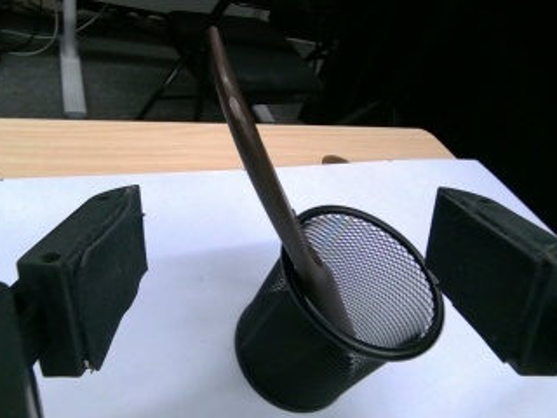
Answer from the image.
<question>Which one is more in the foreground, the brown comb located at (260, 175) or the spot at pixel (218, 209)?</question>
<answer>the brown comb located at (260, 175)</answer>
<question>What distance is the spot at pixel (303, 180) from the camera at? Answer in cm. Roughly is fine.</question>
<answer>39 centimeters</answer>
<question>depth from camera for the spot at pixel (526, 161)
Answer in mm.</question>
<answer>1127 millimeters</answer>
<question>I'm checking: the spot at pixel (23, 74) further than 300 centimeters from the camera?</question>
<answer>nope</answer>
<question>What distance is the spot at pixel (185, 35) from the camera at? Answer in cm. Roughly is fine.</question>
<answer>99 centimeters</answer>
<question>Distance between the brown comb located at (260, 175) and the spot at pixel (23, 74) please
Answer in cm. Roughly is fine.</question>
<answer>155 centimeters</answer>
